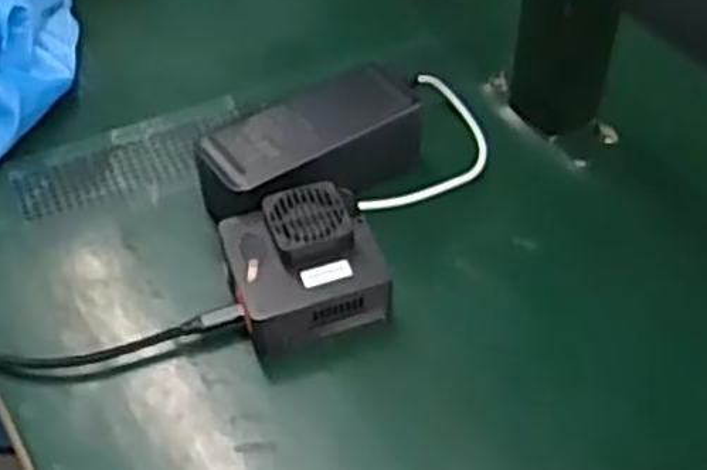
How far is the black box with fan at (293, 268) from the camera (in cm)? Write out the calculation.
Edges: (232, 288), (376, 241)
Physical size ~ 8.1 cm
Size in pixels = sqrt((376 - 232)**2 + (288 - 241)**2) = 151 px
Focal length ~ 930 px
Distance from the camera = focal length * physical size / size in pixels = 930 * 8.1 / 151 = 49.9 cm
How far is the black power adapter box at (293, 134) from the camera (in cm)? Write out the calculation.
Edges: (201, 186), (419, 107)
Physical size ~ 13.7 cm
Size in pixels = sqrt((419 - 201)**2 + (186 - 107)**2) = 232 px
Distance from the camera = focal length * physical size / size in pixels = 930 * 13.7 / 232 = 54.9 cm
